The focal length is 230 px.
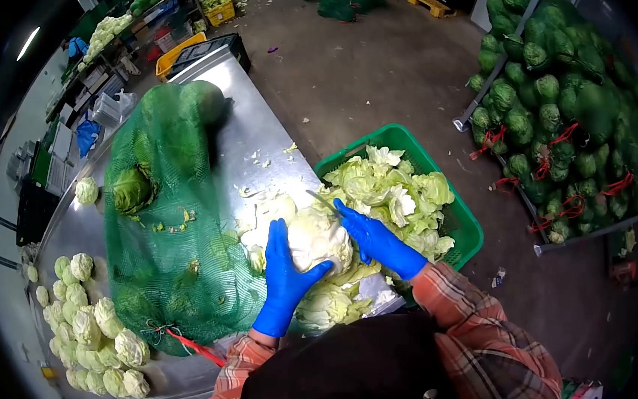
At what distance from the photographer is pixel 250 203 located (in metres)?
0.565

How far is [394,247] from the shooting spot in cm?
35.8

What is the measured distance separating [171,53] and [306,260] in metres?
2.528

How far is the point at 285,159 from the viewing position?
59.4 centimetres

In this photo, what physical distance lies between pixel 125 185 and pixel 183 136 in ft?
0.775

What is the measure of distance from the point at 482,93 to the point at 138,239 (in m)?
1.812

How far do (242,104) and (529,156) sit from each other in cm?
147.5

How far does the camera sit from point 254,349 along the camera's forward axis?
28.7cm

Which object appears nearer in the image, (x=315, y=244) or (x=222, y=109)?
(x=315, y=244)

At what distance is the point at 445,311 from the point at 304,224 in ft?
0.925

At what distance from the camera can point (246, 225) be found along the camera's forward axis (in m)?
0.545

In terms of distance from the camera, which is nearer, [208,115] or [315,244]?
[315,244]

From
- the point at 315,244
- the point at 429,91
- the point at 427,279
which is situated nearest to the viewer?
the point at 427,279

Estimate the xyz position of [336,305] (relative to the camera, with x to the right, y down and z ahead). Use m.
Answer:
(0.035, 0.225, 0.453)

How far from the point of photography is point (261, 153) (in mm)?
604

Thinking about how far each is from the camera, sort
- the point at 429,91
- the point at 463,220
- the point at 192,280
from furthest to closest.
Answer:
the point at 429,91
the point at 463,220
the point at 192,280

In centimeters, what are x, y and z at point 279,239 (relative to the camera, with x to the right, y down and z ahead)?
(-6.8, 6.9, 39.4)

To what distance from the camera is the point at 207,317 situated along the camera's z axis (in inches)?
17.04

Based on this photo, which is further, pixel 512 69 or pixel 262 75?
pixel 262 75

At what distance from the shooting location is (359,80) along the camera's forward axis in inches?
62.81

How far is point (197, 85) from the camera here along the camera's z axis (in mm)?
526

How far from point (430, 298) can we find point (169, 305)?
509 mm

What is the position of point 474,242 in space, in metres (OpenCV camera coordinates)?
(0.562, 0.158, 0.688)
